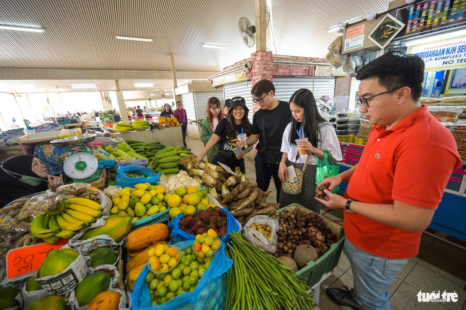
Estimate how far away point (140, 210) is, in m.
1.512
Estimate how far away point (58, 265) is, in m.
0.884
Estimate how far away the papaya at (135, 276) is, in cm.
105.4
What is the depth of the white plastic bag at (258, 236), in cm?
137.8
